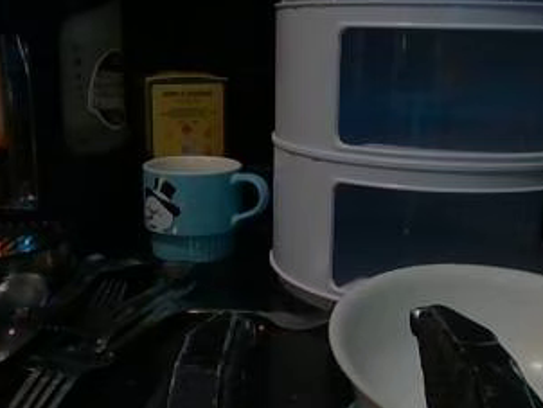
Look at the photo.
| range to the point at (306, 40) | 0.496 metres |
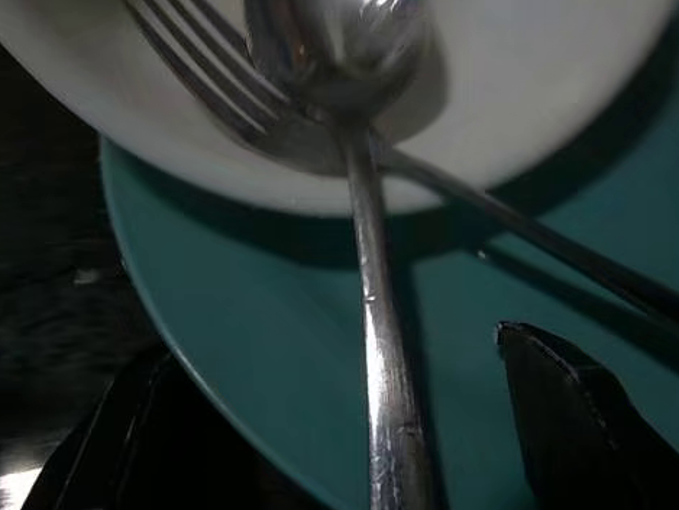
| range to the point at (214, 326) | 0.100 metres |
